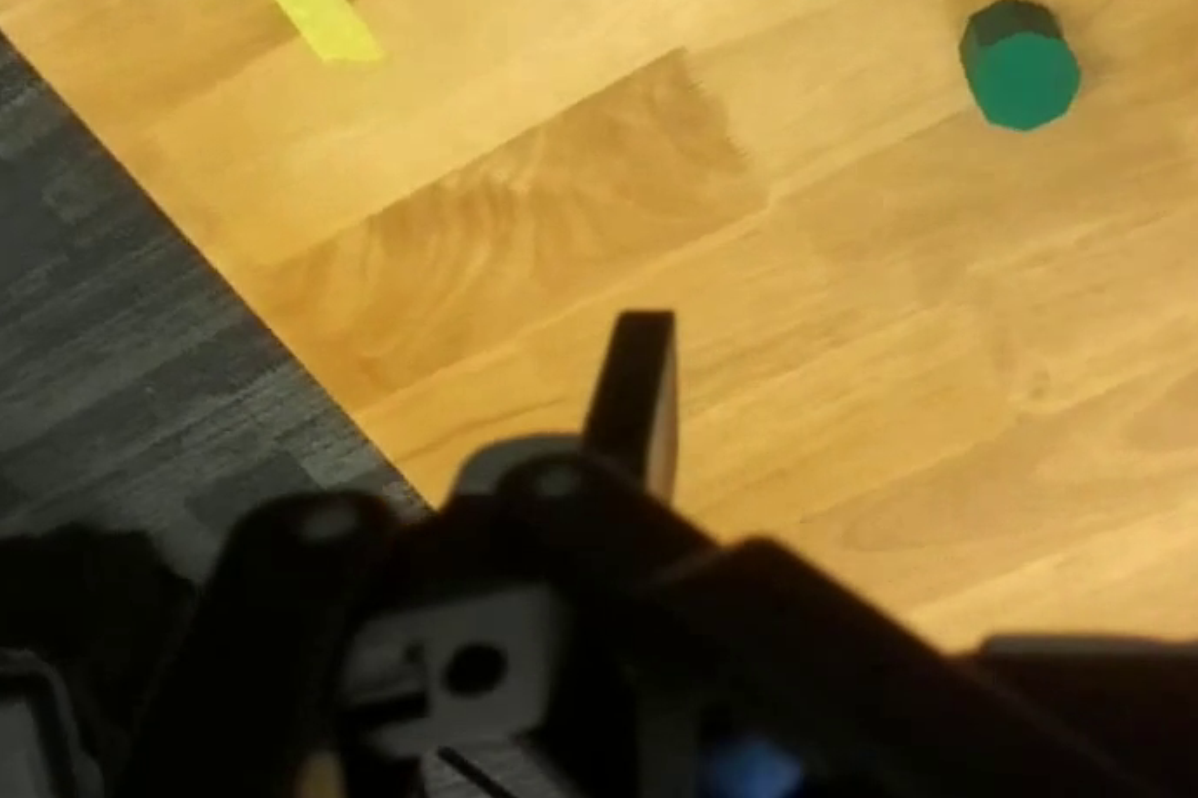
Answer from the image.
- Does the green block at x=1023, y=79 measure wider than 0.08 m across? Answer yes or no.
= no
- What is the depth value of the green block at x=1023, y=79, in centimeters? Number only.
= 45.2
